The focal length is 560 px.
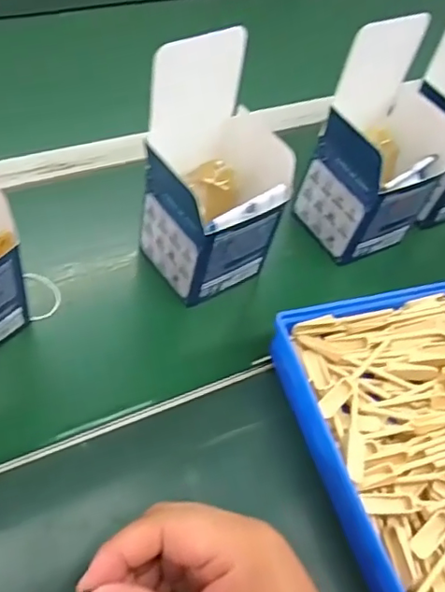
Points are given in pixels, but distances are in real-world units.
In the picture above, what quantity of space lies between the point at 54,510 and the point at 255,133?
0.306 metres

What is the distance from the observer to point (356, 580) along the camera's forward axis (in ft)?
1.182

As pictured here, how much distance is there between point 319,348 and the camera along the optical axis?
0.427 metres

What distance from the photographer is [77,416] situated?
446 millimetres

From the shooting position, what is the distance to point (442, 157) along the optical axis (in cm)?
49.0

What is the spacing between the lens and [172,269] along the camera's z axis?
459 millimetres

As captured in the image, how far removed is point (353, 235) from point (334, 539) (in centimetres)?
25.1

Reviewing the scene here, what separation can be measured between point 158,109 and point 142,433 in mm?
227

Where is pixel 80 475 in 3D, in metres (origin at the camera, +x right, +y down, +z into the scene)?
(-0.094, 0.119, 0.364)

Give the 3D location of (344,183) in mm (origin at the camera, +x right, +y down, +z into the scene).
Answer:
(103, -96, 489)

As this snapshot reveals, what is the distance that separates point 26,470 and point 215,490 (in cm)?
12.6

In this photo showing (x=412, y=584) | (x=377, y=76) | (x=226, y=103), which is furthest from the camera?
(x=377, y=76)

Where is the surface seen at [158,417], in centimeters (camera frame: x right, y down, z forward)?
(-4.6, 8.6, 39.2)

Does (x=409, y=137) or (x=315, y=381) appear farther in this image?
(x=409, y=137)

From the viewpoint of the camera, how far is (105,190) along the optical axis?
63.8 centimetres

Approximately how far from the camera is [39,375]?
0.439m

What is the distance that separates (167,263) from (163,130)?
109 millimetres

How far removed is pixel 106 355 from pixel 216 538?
0.790 ft

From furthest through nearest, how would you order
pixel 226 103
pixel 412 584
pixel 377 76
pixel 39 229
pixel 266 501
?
1. pixel 39 229
2. pixel 377 76
3. pixel 226 103
4. pixel 266 501
5. pixel 412 584

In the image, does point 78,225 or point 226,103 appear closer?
point 226,103

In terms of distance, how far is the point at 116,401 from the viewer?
1.509 ft

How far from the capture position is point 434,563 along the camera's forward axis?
0.344m

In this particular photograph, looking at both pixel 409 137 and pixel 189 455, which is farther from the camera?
pixel 409 137
